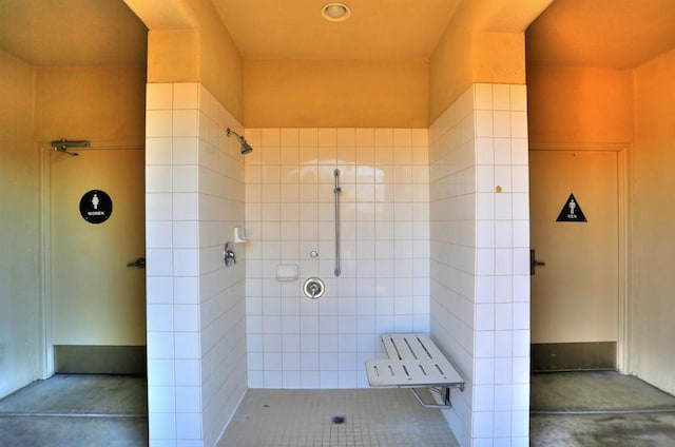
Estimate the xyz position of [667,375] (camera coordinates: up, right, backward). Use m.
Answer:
(-1.13, 2.45, -2.45)

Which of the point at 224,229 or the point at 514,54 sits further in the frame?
the point at 224,229

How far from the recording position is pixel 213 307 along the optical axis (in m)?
1.89

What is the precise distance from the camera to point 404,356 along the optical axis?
2062 mm

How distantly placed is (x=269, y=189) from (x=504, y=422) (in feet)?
6.80

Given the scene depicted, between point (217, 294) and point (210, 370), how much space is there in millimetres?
412

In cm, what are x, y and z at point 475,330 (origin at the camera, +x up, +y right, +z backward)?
(-56, 71, -171)

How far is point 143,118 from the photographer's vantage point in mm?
2727

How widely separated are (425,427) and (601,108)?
9.29 feet

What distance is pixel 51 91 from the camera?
269 centimetres

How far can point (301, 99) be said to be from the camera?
8.31 ft

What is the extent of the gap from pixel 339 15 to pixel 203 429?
244 cm

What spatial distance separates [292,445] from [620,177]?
10.6 ft

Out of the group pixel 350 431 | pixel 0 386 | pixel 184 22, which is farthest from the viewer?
pixel 0 386

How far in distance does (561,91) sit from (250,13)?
2482mm

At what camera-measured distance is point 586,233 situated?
2.81m

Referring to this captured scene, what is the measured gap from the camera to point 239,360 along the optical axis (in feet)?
7.77

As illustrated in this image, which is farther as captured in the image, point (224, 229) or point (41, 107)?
point (41, 107)

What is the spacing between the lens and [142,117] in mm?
2727

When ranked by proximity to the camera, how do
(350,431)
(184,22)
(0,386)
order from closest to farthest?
(184,22) → (350,431) → (0,386)

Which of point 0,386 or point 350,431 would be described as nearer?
point 350,431

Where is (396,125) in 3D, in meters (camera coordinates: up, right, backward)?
(0.75, 0.45, -2.54)

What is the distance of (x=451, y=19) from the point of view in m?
2.01
